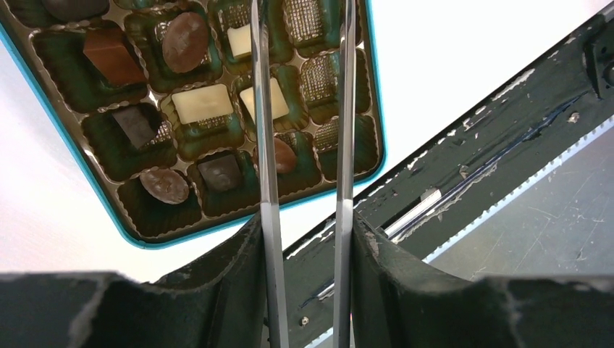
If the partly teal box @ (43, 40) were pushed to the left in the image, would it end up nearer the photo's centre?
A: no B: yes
A
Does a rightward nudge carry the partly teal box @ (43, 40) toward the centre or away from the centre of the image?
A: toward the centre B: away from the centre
A
